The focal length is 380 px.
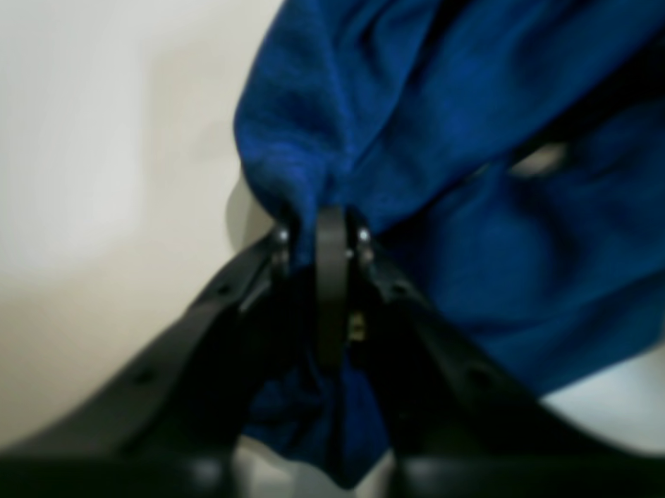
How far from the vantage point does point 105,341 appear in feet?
0.439

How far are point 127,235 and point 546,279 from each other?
0.499ft

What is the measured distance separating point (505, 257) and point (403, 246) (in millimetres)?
35

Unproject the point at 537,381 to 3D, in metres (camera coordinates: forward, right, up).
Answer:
(0.131, 0.068, -0.044)

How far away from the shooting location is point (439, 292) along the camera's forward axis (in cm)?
13.0

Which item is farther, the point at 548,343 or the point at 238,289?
the point at 548,343

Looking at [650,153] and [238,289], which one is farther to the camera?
[650,153]

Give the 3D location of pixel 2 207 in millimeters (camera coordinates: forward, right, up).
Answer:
(138, -124, 16)

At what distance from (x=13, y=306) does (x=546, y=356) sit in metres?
0.188

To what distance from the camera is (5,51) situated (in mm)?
146

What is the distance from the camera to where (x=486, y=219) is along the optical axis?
137mm

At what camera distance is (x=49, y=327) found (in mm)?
133

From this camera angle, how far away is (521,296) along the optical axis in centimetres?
13.4

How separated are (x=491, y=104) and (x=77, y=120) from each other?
156 millimetres

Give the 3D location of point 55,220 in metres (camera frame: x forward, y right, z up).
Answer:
(0.139, -0.104, 0.011)

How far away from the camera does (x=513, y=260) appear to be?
0.136 meters

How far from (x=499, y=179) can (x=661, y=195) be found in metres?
0.056

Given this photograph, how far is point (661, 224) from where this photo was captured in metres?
0.137

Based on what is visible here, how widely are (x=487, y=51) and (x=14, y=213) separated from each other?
18.6 centimetres

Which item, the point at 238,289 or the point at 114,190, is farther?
the point at 114,190

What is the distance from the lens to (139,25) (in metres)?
0.152
